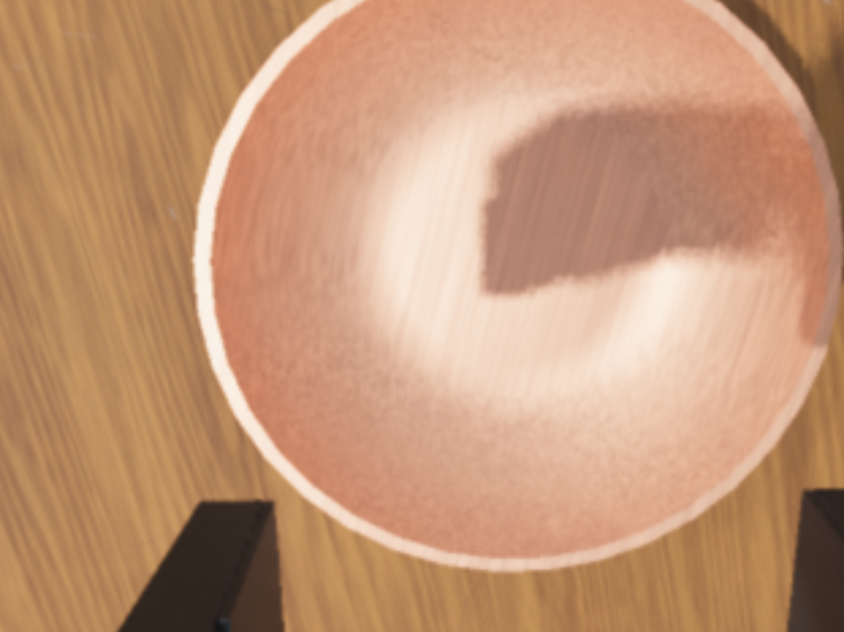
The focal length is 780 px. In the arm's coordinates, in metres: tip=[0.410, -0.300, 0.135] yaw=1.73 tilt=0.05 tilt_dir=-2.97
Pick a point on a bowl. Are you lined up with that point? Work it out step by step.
Bowl: pixel (519, 256)
Going straight down, the gripper lands at: (493, 322)
Error right in the image ≈ 0.006 m
Error up in the image ≈ 0.017 m
Image right, in the arm's axes = (cos(yaw), sin(yaw)) = (cos(1.73), sin(1.73)) = (-0.159, 0.987)
Image up, in the arm's axes = (-sin(yaw), cos(yaw)) = (-0.987, -0.159)
Move = error right × image right + error up × image up = 0.006 × (-0.159, 0.987) + 0.017 × (-0.987, -0.159) = (-0.018, 0.003) m
Target = tip + move = (0.410, -0.300) + (-0.018, 0.003) = (0.392, -0.297) m
Length of the move = √((-0.018)² + 0.003²) = 0.018 m
Lined up (within 0.02 m)? 0.018 < 0.02, so yes
